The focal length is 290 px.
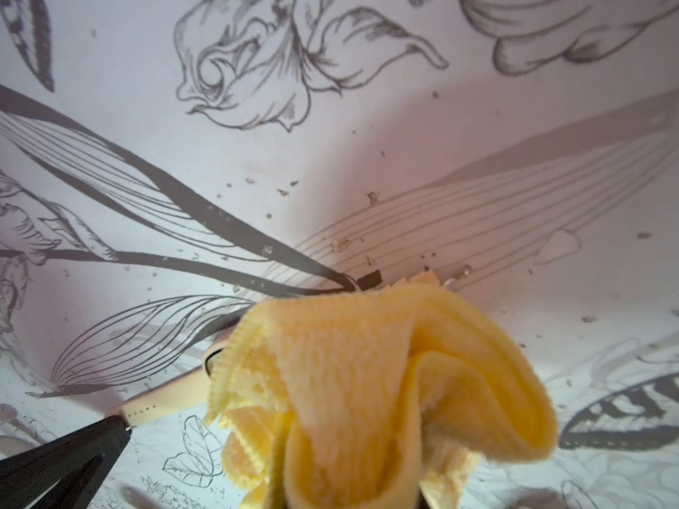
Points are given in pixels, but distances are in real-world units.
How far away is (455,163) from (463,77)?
20mm

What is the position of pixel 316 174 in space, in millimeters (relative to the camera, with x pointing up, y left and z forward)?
(24, 7, 91)

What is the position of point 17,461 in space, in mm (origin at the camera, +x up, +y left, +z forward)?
(-91, 151, 144)

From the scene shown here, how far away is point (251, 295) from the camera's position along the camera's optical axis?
11.7cm

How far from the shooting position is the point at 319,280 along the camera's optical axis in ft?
0.34

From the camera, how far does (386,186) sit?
86 millimetres

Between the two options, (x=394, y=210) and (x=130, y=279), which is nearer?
(x=394, y=210)

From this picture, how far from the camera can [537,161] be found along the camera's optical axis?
71mm

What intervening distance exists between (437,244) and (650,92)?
0.06m

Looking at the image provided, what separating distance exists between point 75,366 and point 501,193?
0.789 feet

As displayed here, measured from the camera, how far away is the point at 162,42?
0.308 feet

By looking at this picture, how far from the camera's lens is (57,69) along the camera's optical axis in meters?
0.11

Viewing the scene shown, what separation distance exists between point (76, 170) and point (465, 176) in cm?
15.4

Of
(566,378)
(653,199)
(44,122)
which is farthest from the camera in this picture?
(44,122)

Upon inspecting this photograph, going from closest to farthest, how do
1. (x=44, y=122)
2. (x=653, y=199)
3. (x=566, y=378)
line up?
(x=653, y=199)
(x=566, y=378)
(x=44, y=122)

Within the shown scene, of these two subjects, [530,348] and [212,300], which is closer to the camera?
[530,348]

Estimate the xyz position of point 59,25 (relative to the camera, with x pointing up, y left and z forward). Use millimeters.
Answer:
(76, 99, 105)

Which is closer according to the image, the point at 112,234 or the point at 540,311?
the point at 540,311

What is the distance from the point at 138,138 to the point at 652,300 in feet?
0.56

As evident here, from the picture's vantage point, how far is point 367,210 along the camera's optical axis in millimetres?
90

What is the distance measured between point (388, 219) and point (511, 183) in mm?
35

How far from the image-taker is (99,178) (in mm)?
123

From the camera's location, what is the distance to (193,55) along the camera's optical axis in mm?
92
